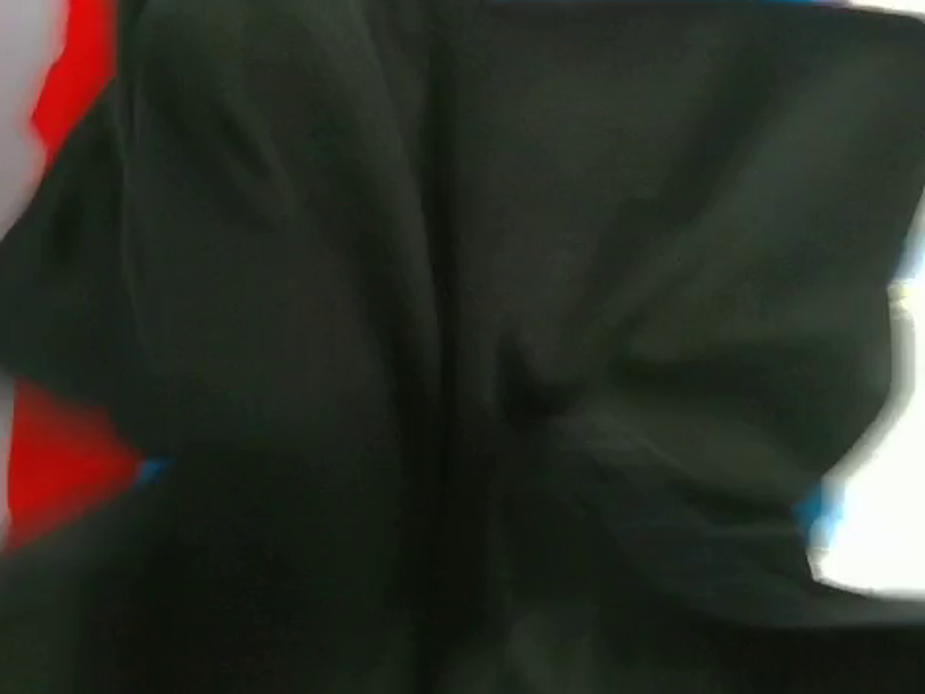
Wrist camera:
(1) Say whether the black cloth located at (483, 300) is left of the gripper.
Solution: no
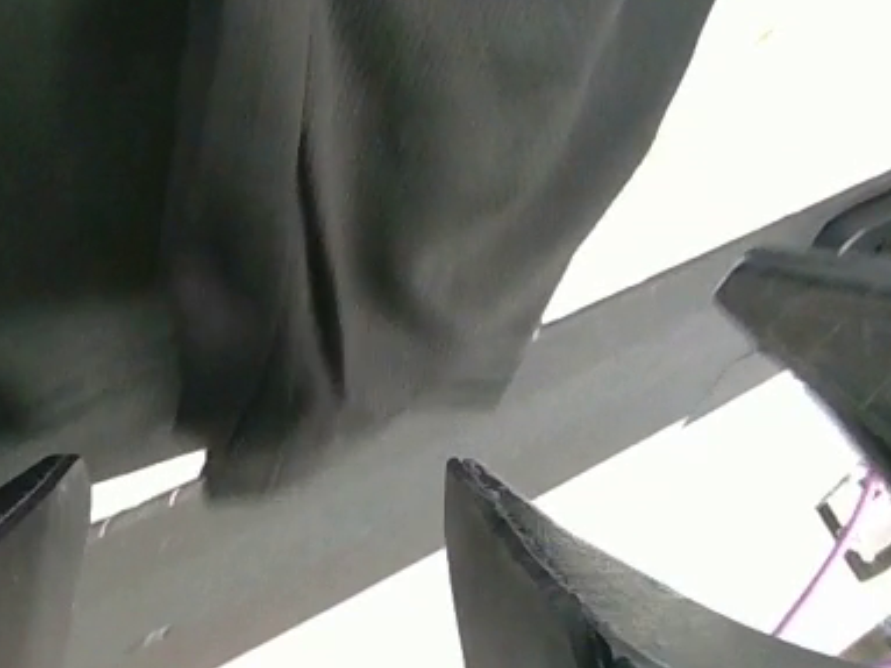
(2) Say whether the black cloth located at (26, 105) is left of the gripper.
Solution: yes
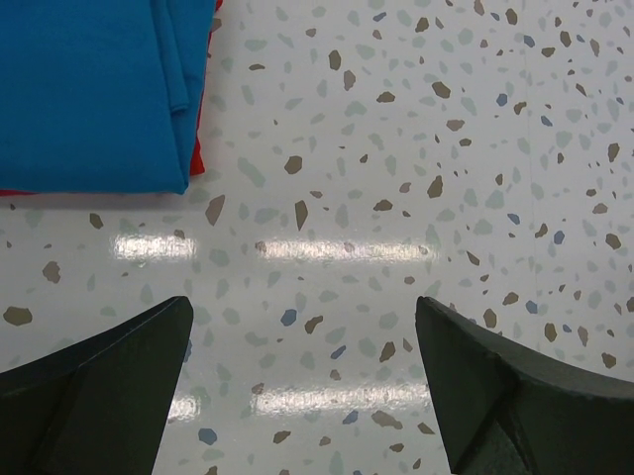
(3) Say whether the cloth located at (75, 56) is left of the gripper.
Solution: yes
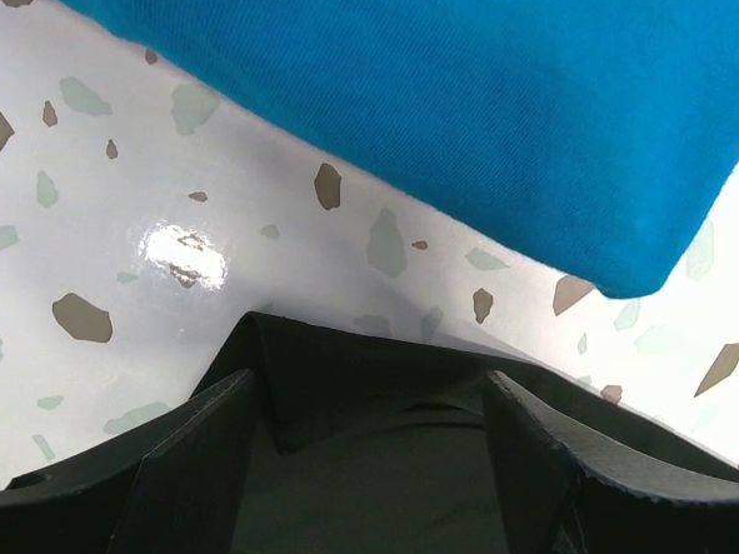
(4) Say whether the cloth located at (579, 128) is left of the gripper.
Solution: no
